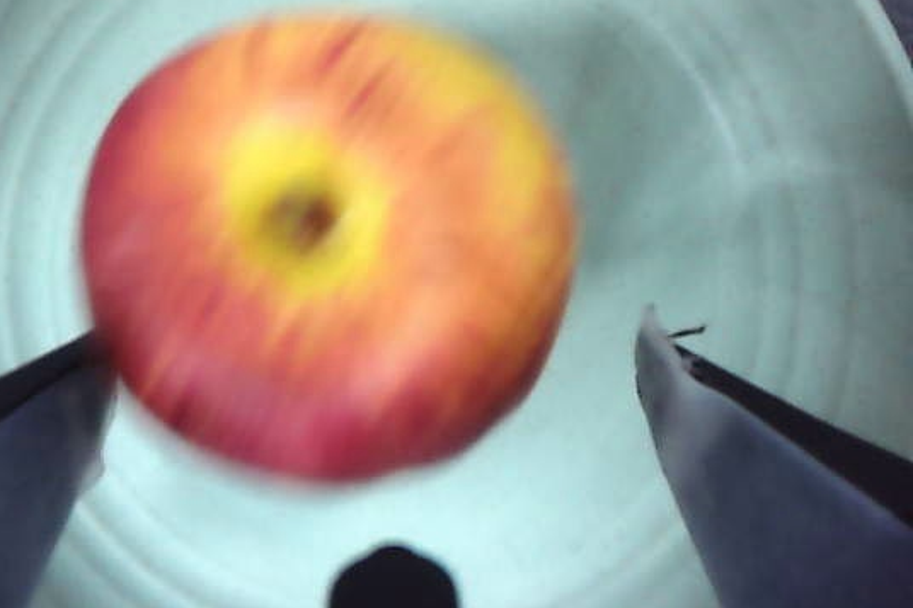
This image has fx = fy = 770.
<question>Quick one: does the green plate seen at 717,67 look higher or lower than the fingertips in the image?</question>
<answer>Higher.</answer>
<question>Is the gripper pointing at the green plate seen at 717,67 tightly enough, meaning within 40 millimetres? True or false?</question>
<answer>False.</answer>
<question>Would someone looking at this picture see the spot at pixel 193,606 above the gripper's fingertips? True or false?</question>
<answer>False.</answer>
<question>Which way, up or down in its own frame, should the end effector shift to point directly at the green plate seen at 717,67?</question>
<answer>Up.</answer>
